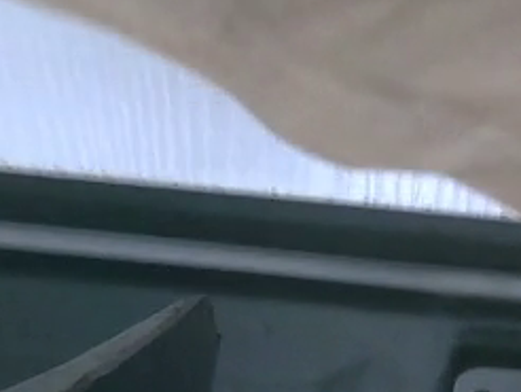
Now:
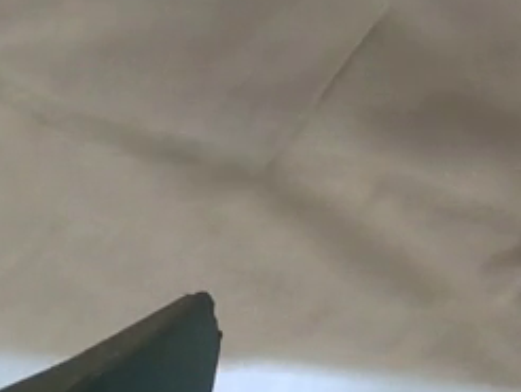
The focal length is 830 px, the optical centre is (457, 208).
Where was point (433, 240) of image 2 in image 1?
out of view
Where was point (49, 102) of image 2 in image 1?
out of view
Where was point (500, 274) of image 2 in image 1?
out of view
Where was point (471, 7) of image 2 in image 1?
out of view
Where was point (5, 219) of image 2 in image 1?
out of view
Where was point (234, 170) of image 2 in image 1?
out of view
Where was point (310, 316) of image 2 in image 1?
out of view
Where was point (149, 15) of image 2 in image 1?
out of view
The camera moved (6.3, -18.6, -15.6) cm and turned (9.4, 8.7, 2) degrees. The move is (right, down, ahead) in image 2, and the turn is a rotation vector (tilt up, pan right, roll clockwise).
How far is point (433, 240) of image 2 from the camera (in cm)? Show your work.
Match in image 1: out of view, so can't triangulate
Estimated depth: about 25.9 cm
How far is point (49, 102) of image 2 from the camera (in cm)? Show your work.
Match in image 1: out of view, so can't triangulate
Estimated depth: about 21.8 cm
